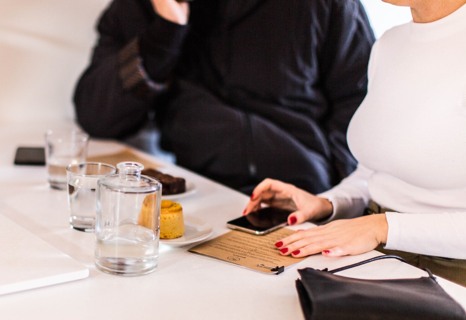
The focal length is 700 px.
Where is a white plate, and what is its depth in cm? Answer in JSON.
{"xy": [190, 233], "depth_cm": 112.9}
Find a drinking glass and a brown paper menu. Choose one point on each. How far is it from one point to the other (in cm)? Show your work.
Drinking glass: pixel (84, 193), depth ≈ 113.5 cm
Brown paper menu: pixel (248, 250), depth ≈ 110.6 cm
Difference across the image ≈ 27.7 cm
Depth difference = 113.5 - 110.6 = 2.9 cm
Straight-line distance = √(difference across the image² + depth difference²) = √(27.7² + 2.9²) = 27.9 cm
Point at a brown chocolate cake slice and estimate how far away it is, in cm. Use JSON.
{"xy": [167, 182], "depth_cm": 133.9}
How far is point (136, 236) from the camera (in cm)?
100.4
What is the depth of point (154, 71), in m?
1.743
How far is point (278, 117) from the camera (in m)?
1.660
